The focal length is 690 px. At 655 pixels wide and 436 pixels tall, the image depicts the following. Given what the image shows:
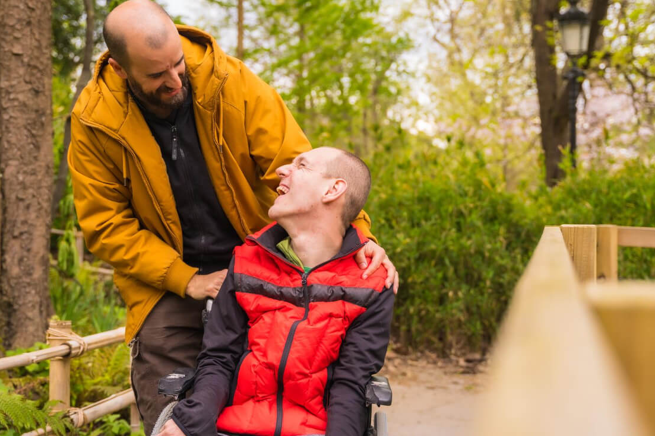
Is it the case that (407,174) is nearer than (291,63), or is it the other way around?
(407,174)

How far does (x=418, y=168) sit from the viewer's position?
24.8ft

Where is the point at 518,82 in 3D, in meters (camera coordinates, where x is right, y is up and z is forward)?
(5.15, 3.67, 18.51)

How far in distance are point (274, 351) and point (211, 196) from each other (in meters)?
0.80

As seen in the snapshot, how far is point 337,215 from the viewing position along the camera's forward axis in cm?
260

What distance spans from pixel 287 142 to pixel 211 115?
12.7 inches

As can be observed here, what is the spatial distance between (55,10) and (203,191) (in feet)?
36.6

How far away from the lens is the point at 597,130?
58.4 ft

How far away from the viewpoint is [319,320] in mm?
2371

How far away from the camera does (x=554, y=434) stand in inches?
14.9

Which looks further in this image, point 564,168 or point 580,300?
point 564,168

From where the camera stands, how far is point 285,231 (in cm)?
259

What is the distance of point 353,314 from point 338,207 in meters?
0.43

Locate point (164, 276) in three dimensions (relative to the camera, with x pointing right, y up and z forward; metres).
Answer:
(-0.66, -0.24, 2.77)

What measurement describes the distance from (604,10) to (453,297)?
5107 mm

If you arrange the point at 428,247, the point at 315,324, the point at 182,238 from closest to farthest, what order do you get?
the point at 315,324
the point at 182,238
the point at 428,247

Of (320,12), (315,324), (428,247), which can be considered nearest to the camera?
(315,324)

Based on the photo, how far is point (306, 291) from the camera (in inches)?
95.9

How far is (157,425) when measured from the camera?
7.78 feet

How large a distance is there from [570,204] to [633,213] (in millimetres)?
580

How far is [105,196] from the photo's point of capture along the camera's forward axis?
2.78 meters

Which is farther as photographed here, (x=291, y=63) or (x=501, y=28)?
(x=501, y=28)

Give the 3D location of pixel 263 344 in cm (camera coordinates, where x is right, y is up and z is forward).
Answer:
(-22, -43, 239)
